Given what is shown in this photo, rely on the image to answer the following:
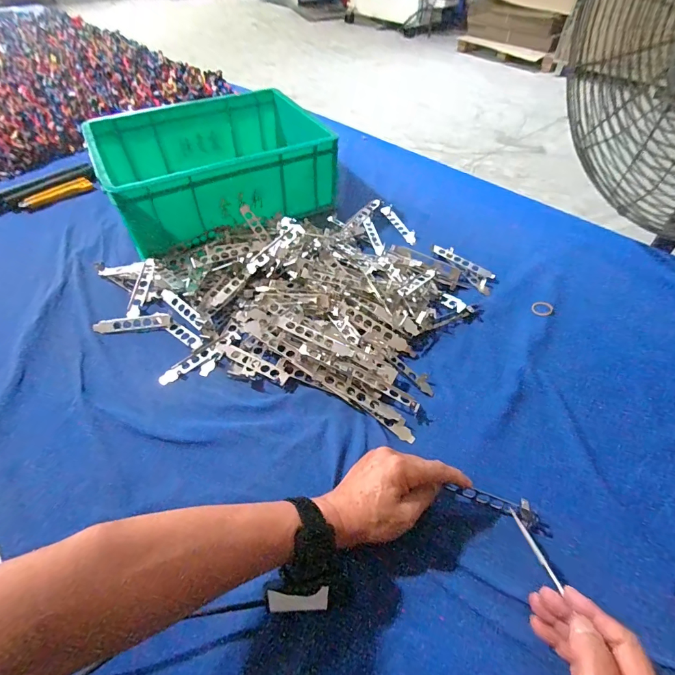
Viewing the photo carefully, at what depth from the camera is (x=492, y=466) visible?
44.4cm

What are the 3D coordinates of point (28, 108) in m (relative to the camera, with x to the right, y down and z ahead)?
(-0.868, -0.643, 1.078)

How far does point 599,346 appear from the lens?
55.8 cm

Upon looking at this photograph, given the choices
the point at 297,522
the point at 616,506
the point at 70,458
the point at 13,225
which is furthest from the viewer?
the point at 13,225

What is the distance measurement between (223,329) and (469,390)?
366 millimetres

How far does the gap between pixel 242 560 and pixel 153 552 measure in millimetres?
70

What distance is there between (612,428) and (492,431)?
0.149m

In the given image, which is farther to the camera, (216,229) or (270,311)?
(216,229)

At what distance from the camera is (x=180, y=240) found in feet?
2.231

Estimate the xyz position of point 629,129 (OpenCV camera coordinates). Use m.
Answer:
(0.447, -0.319, 0.587)

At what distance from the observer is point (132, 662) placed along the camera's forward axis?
0.329m

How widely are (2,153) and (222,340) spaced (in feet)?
2.763

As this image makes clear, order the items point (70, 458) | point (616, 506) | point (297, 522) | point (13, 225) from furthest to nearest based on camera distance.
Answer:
point (13, 225)
point (70, 458)
point (616, 506)
point (297, 522)

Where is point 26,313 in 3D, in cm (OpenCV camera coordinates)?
(-50.4, -3.8, 62.1)

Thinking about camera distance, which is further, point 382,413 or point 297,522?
point 382,413

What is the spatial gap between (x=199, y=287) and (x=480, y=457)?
1.561ft

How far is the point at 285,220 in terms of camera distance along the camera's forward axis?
0.648m

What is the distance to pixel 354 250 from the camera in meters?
0.685

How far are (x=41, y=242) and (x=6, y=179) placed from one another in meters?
0.310

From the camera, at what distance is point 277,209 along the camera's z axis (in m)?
0.753

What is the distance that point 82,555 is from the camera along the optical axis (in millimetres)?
219

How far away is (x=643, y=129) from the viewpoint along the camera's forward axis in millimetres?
568
